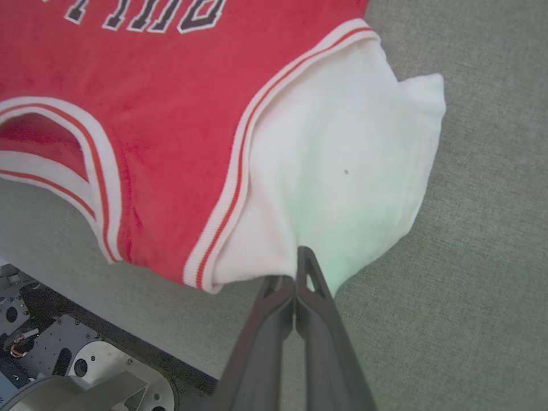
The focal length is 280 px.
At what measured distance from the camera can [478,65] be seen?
0.149 metres

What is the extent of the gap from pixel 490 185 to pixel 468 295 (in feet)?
0.201

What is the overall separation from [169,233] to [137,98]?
0.090m

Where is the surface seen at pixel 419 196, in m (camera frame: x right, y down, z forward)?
(0.072, -0.005, 0.134)

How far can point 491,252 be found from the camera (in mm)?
144

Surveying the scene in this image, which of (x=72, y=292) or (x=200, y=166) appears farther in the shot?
(x=72, y=292)

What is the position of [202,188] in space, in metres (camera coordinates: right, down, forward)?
(-0.034, -0.008, 0.136)

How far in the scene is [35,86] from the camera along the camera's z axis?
19.0cm

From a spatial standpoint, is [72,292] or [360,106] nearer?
[360,106]

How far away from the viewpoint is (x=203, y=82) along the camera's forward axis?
15.9 centimetres

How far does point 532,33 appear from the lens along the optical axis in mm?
145

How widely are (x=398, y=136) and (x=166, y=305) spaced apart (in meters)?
0.172

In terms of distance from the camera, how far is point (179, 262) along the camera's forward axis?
121mm

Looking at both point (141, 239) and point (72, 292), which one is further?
point (72, 292)

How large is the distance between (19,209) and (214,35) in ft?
0.635

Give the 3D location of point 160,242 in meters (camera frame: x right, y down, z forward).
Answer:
(-0.053, 0.017, 0.133)

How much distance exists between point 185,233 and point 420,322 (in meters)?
0.134

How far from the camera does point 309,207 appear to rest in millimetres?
116

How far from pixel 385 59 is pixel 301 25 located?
49 millimetres

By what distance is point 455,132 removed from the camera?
150 mm

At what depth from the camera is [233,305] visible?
177mm
